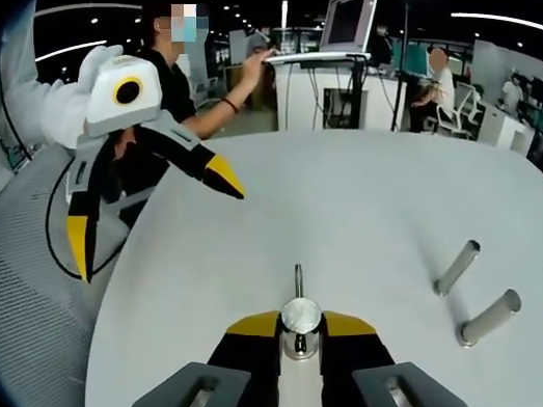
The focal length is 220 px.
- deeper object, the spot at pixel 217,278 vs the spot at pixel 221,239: The spot at pixel 221,239
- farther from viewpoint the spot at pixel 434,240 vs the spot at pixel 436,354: The spot at pixel 434,240
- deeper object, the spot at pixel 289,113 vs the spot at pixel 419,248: The spot at pixel 289,113
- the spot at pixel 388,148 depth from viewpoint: 37.0 centimetres
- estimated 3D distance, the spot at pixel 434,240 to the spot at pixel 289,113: 186.8 centimetres
